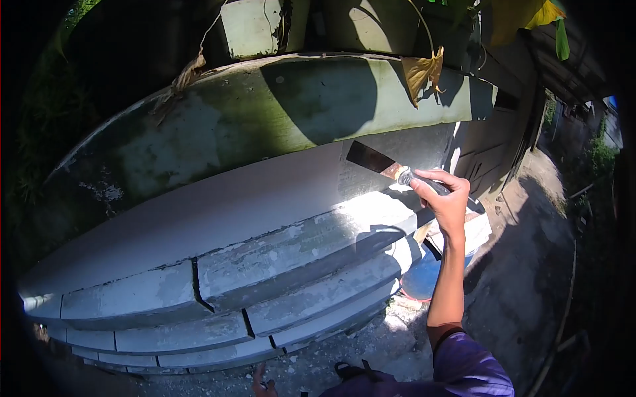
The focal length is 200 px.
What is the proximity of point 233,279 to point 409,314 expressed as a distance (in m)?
1.579

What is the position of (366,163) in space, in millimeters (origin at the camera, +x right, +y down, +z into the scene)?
(76, -57, 315)

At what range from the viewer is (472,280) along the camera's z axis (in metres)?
1.453

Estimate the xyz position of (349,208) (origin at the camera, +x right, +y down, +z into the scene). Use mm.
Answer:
(60, 17, 395)

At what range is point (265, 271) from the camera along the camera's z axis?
0.298 metres

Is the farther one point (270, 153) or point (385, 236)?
point (385, 236)

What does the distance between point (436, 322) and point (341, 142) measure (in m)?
0.409

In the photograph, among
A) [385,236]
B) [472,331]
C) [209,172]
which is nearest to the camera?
[209,172]

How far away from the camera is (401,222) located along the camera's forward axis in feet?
1.201

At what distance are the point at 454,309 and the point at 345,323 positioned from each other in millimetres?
751

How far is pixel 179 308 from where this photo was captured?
0.814ft

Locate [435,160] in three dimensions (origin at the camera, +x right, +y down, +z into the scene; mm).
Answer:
(298, -101, 450)

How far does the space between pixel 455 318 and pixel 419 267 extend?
90.2 cm

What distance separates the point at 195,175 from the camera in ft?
0.450

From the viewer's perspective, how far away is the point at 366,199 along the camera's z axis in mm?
412

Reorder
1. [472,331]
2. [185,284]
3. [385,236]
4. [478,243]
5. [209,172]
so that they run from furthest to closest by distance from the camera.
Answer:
[472,331] → [478,243] → [385,236] → [185,284] → [209,172]

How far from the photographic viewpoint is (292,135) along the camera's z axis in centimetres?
15.6

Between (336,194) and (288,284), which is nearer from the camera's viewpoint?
(288,284)

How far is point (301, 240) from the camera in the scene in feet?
1.119

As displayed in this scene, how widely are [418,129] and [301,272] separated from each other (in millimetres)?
347

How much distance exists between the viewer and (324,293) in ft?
1.755

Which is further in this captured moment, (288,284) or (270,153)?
(288,284)

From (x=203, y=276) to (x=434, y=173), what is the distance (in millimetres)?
411
